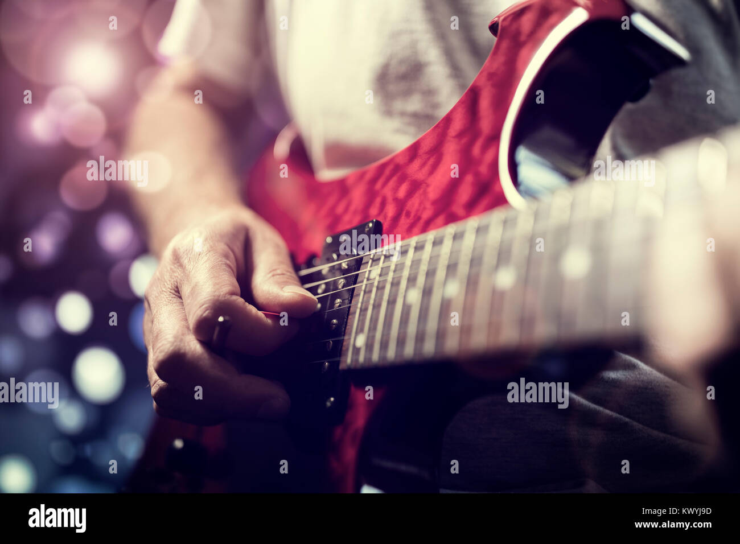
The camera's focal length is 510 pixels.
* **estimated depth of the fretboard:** 290 mm
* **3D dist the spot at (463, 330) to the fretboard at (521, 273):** 48 mm
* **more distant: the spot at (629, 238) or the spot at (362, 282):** The spot at (362, 282)
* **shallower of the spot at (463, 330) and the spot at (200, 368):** The spot at (463, 330)
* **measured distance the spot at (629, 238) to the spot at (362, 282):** 182 mm
